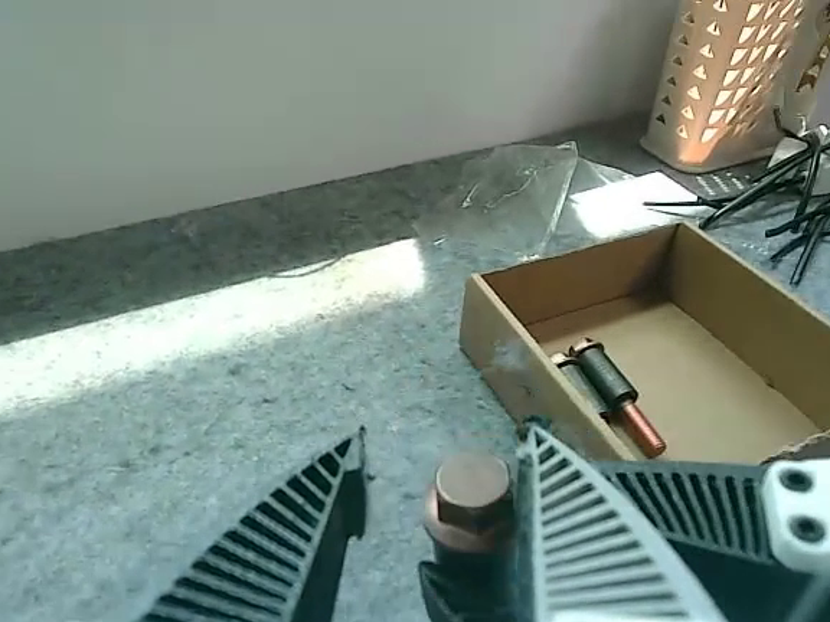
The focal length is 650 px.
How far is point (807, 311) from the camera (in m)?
0.331
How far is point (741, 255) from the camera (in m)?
0.466
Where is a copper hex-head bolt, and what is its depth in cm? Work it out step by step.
Position in the image: (618, 392)
Opposite edges: (580, 341), (661, 452)
Span in pixels = sqrt((661 - 580)**2 + (452 - 341)**2) = 137 px
True span ~ 7.2 cm
Distance = focal length * true span / span in pixels = 650 * 7.2 / 137 = 34.2 cm
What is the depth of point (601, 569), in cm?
8.8
